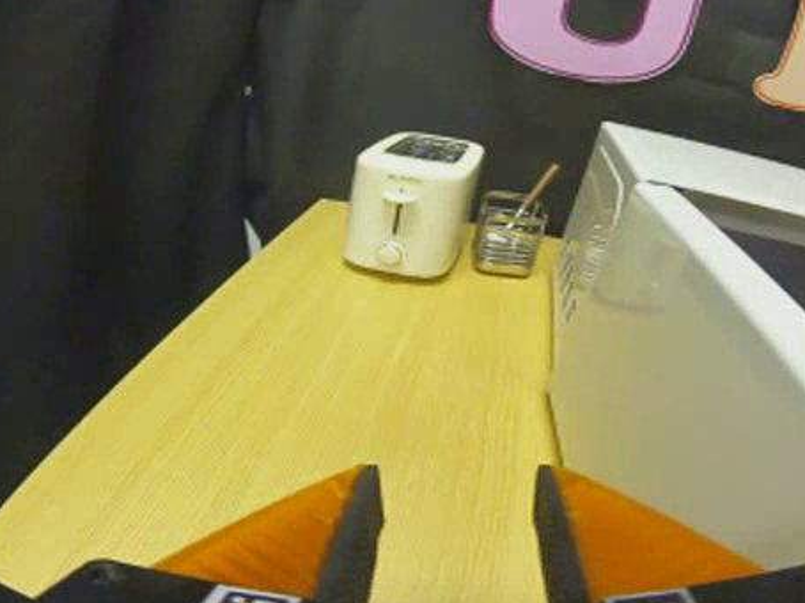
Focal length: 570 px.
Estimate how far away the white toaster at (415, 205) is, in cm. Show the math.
Physical span ≈ 12.5 cm
Edge pixels: (349, 195), (466, 214)
Apparent span = √((466 − 349)² + (214 − 195)²) = 119 px
Depth = focal length × physical span ÷ apparent span = 570 × 12.5 ÷ 119 = 59.9 cm
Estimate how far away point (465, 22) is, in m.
0.681
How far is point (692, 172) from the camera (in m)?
0.405
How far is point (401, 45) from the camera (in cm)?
70.0
